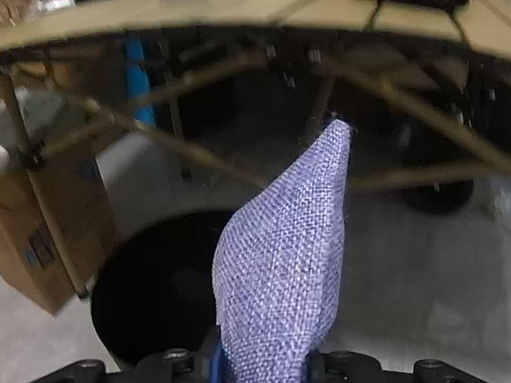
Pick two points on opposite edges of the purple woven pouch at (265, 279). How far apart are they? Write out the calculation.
Physical size ≈ 3.9 cm
Edge pixels: (212, 274), (339, 286)
Apparent size = √((339 - 212)² + (286 - 274)²) = 128 px
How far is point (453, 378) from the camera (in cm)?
8.0
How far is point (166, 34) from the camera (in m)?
0.248
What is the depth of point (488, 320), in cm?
63.2
